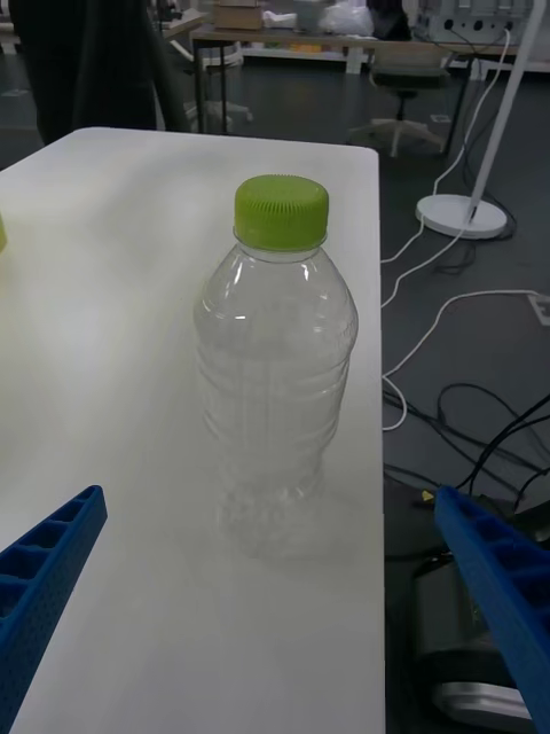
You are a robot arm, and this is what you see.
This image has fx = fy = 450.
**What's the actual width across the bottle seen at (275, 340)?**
6.0 centimeters.

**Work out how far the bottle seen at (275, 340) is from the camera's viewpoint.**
15.7 centimeters.

